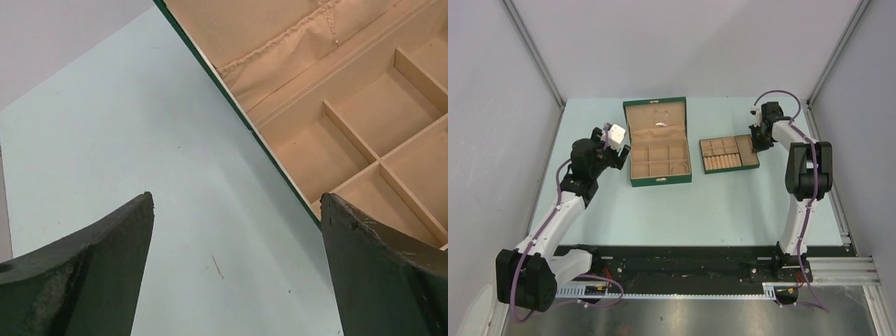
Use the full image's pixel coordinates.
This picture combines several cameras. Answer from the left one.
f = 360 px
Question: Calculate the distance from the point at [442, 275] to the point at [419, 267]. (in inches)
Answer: 0.3 in

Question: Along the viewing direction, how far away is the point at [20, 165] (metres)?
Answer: 0.517 m

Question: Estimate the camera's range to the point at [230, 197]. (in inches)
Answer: 14.8 in

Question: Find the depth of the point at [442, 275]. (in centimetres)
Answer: 6.4 cm

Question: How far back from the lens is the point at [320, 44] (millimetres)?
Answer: 304 mm

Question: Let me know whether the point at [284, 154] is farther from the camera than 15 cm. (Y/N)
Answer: Y

